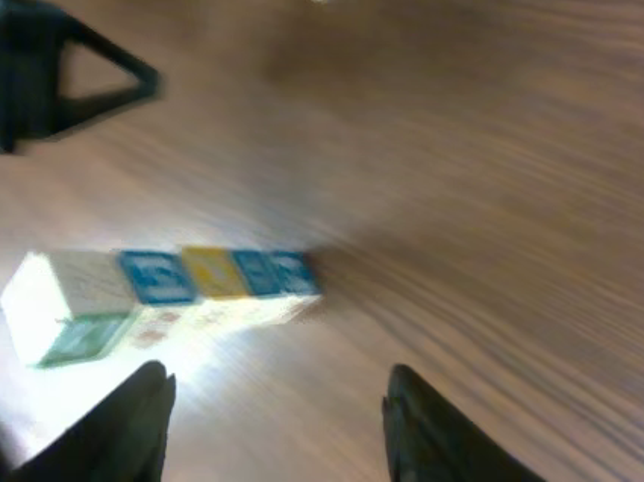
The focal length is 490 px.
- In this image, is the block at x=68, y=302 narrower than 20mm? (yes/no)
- no
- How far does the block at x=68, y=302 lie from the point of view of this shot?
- 16.3cm.
